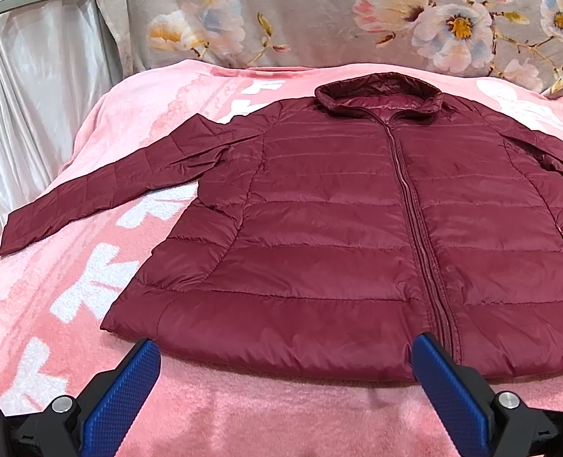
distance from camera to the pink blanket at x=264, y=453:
6.2 in
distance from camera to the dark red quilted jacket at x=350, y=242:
10.4 in
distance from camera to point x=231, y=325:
8.0 in
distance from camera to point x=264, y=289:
9.1 in
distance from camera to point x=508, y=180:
11.9 in
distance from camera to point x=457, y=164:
13.6 in
